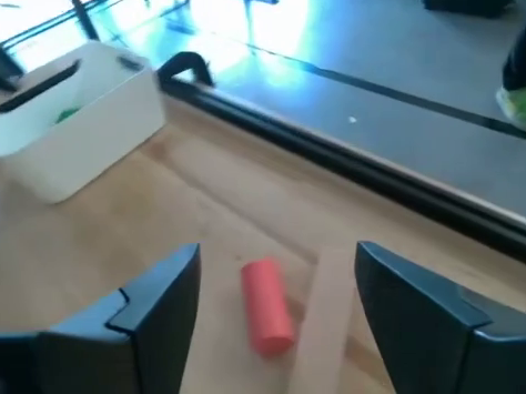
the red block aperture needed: 0.031 m.
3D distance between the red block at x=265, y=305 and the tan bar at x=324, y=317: 0.050 m.
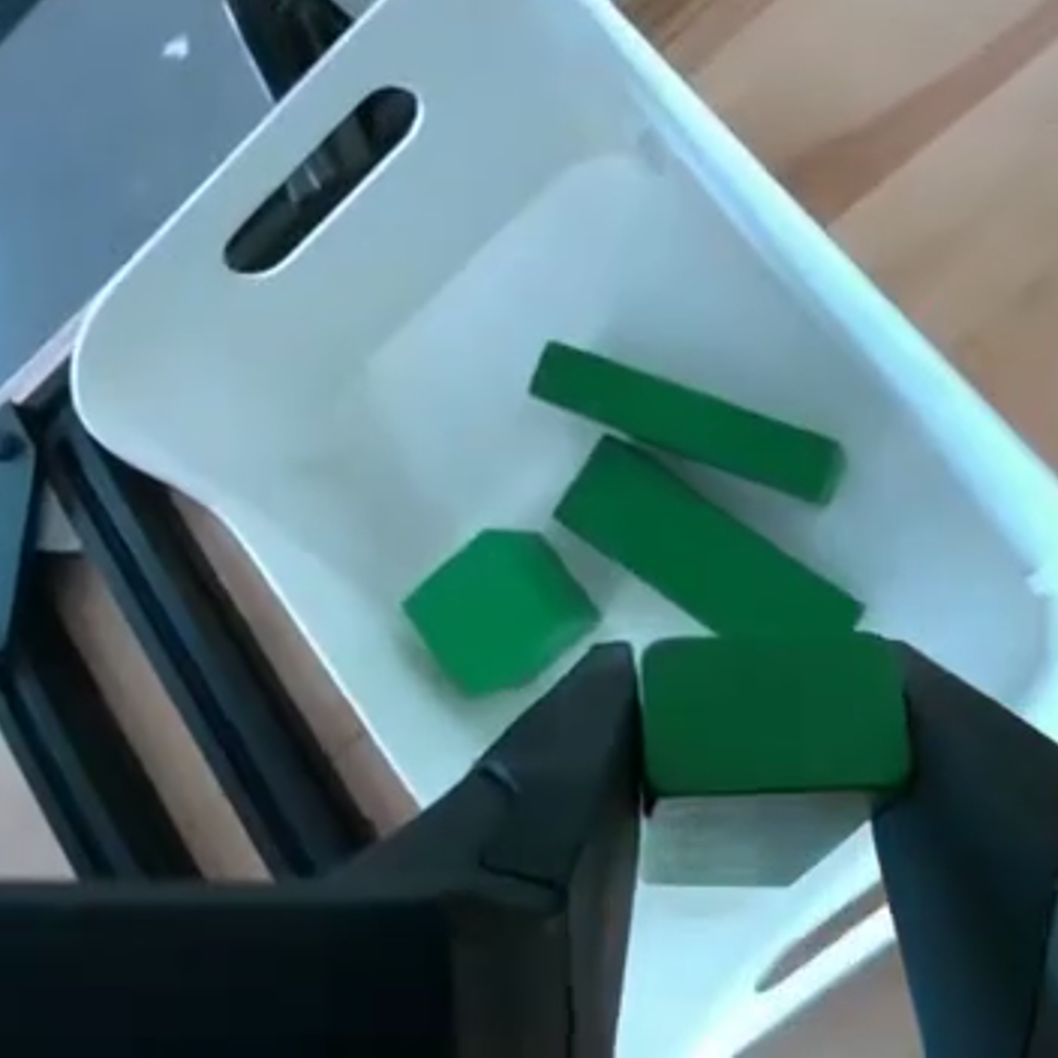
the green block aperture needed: 0.014 m.
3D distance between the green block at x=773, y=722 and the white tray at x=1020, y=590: 0.157 m.
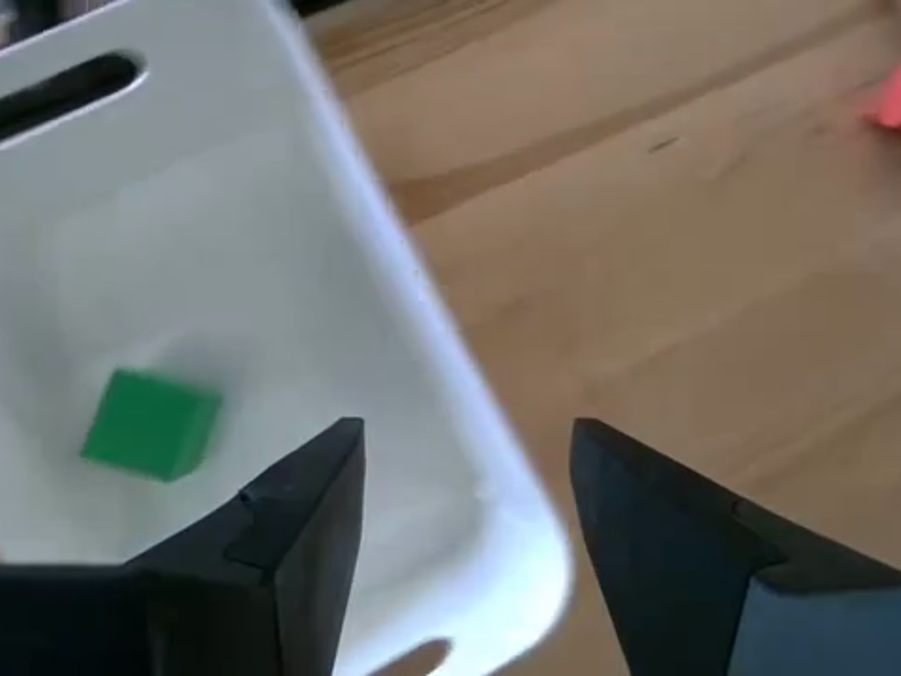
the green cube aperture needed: 0.038 m.
